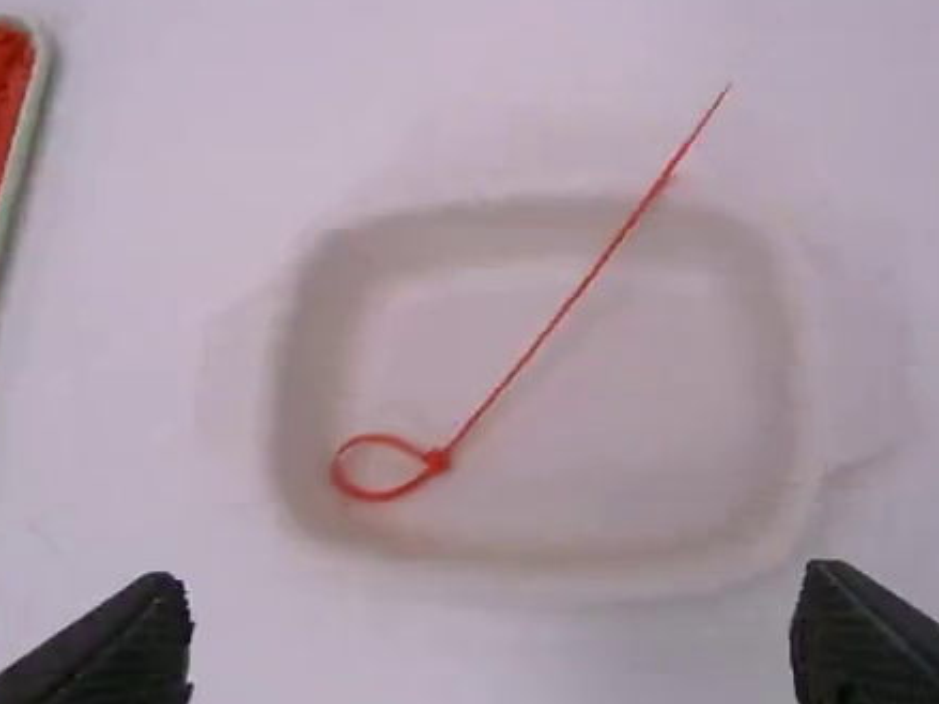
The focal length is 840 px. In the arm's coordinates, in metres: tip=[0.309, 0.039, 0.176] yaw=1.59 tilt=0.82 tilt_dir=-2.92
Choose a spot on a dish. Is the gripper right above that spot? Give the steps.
Dish: pixel (550, 561)
Going straight down, the gripper lands at: (622, 610)
Gap right in the image: about -0.023 m
Gap up in the image: about 0.016 m
Image right, in the arm's axes = (cos(yaw), sin(yaw)) = (cos(1.59), sin(1.59)) = (-0.019, 1.000)
Image up, in the arm's axes = (-sin(yaw), cos(yaw)) = (-1.000, -0.019)
Move = gap right * image right + gap up * image up = -0.023 * (-0.019, 1.000) + 0.016 * (-1.000, -0.019) = (-0.016, -0.023) m
Target = tip + move = (0.309, 0.039) + (-0.016, -0.023) = (0.293, 0.016) m
Distance to move = sqrt((-0.016)^2 + (-0.023)^2) = 0.028 m
Lined up (within 0.02 m)? 0.028 >= 0.02, so no
